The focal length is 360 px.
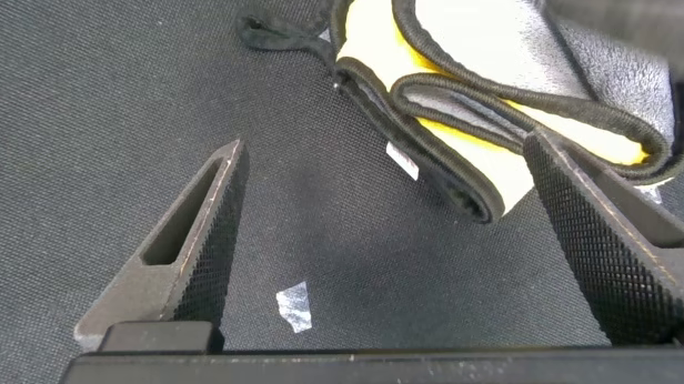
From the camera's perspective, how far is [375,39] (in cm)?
18.3

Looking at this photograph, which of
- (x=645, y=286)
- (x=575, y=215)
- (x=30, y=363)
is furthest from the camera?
(x=30, y=363)

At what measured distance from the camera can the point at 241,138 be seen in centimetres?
18.8

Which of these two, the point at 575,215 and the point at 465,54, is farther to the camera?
the point at 465,54

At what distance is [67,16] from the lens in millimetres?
175

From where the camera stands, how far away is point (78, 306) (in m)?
0.17

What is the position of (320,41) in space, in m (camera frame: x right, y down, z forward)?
(-0.012, -0.082, 0.194)

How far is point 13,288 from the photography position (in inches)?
6.62

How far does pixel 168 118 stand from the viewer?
182mm

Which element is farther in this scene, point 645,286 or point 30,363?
point 30,363

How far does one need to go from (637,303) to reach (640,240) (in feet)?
0.04

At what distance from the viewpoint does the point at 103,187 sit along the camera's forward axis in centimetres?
17.6

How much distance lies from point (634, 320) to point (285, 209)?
14.9 cm

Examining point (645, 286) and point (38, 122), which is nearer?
point (645, 286)

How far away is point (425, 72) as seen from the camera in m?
0.17

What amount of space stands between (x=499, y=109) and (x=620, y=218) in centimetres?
10.3

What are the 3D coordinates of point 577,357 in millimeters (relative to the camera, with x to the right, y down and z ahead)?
(32, 23, 49)

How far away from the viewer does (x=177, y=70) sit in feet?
0.60

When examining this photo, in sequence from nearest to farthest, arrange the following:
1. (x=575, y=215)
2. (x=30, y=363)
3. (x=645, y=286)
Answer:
(x=645, y=286) < (x=575, y=215) < (x=30, y=363)

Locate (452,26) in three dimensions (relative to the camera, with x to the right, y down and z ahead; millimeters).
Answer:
(54, -81, 176)

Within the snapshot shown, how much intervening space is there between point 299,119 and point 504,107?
10.3 centimetres

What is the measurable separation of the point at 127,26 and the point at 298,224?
13.6 centimetres

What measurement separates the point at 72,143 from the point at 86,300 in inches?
3.10
